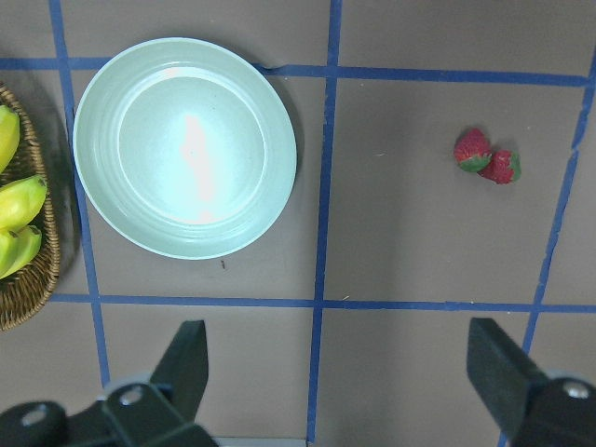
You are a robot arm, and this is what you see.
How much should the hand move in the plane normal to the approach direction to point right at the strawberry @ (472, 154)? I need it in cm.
13.2 centimeters to the right, 5.0 centimeters up
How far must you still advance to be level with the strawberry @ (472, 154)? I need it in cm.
24.7 centimeters
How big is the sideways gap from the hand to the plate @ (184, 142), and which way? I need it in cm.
12.8 centimeters to the left
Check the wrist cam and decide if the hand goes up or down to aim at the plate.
Up
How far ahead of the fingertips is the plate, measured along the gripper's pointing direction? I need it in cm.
25.7 centimeters
